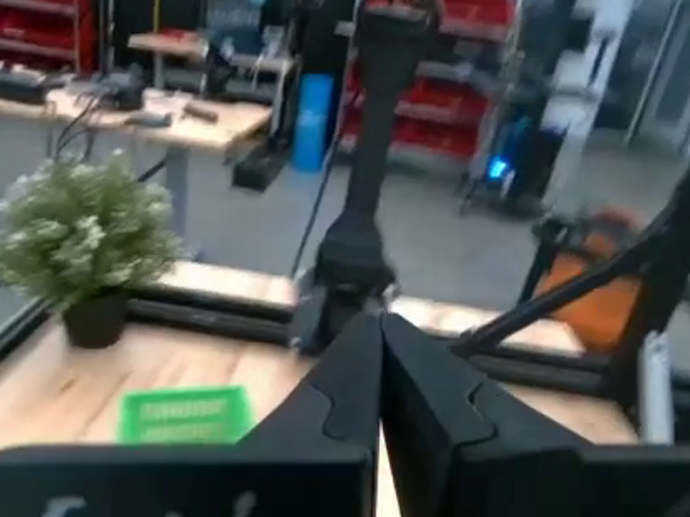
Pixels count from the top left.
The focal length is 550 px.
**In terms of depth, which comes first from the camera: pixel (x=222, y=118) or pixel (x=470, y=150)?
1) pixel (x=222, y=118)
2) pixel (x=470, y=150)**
1) pixel (x=222, y=118)

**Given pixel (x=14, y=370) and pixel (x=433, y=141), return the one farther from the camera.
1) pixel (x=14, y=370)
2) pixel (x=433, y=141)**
2) pixel (x=433, y=141)

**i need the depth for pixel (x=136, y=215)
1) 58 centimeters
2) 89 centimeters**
1) 58 centimeters

